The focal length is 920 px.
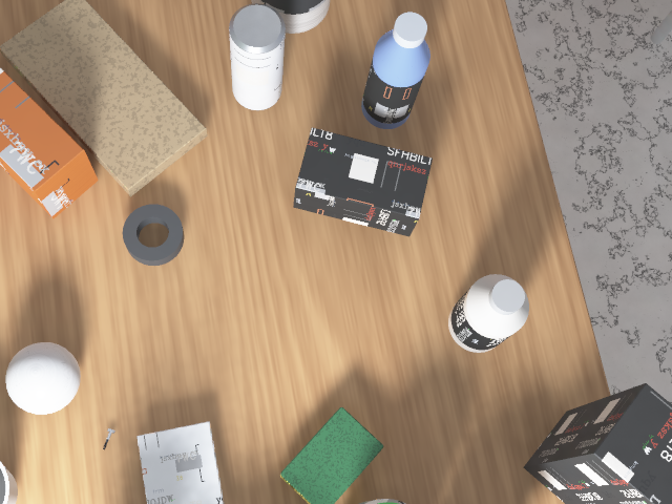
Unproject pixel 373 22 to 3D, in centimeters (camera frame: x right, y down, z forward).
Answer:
(4.2, -25.6, 103.2)

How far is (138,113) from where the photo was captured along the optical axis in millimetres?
956

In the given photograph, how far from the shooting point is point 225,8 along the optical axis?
3.352 ft

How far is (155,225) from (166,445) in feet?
0.744

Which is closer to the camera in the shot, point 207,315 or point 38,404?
point 38,404

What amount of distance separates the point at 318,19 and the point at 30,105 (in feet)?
1.064

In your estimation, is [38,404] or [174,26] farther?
[174,26]

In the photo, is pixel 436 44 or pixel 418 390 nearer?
pixel 418 390

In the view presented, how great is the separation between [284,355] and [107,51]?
370 mm

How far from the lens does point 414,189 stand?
2.998 feet

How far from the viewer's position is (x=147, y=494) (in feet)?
2.775

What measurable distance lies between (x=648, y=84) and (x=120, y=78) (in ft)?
4.741

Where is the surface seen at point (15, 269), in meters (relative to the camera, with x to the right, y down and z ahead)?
(-0.320, 0.017, 0.921)

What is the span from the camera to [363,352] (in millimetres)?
927

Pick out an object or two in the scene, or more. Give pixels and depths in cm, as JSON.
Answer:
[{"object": "ball", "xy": [43, 378], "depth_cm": 82.9}, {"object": "can", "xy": [256, 56], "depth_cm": 87.1}, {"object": "bottle", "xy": [488, 313], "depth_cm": 84.2}, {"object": "sponge", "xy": [332, 460], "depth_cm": 86.1}]

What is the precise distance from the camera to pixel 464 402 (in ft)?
3.022

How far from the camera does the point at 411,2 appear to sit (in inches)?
41.07

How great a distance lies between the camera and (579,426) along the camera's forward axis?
827 mm
